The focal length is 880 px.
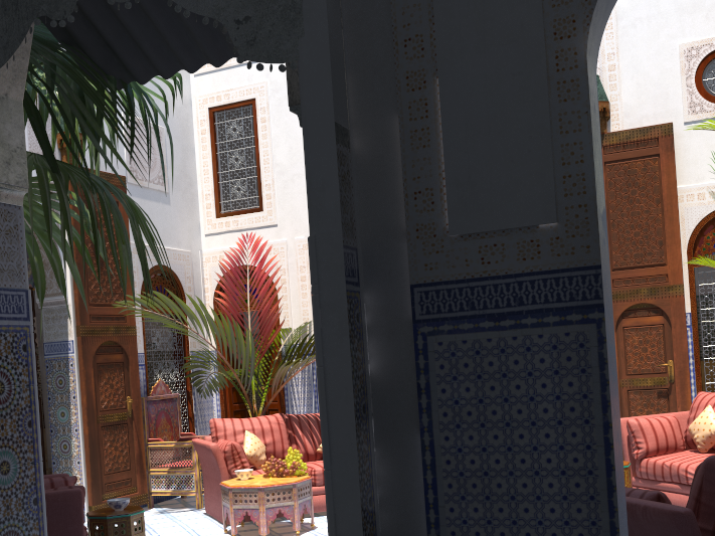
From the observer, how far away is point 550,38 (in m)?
2.09

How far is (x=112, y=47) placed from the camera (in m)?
3.27

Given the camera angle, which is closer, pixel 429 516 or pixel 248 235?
pixel 429 516

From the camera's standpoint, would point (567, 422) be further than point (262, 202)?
No

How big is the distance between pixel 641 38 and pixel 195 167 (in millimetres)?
3789

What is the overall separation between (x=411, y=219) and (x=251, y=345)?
434 cm

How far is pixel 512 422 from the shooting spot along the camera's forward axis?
2.05 meters

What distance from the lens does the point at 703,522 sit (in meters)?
2.50

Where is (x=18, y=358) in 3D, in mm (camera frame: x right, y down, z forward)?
(-1000, 266, 2567)

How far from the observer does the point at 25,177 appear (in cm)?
265

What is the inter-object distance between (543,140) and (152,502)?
5341 millimetres

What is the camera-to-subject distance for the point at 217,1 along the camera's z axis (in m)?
2.10

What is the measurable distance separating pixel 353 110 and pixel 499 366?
0.75 m

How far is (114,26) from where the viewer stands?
10.6ft

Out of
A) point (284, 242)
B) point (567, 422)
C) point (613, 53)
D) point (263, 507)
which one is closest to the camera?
point (567, 422)

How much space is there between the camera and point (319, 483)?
5.80m

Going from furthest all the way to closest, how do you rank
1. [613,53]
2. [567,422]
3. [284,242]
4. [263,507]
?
[284,242], [613,53], [263,507], [567,422]

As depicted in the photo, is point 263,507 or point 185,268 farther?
point 185,268

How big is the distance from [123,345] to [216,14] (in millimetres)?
4732

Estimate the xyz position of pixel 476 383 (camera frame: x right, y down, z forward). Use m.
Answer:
(0.28, 0.28, 2.09)

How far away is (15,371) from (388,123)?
1.30 m

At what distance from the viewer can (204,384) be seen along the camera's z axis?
7.39 metres

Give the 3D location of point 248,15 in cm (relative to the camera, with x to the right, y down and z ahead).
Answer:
(-25, -57, 207)
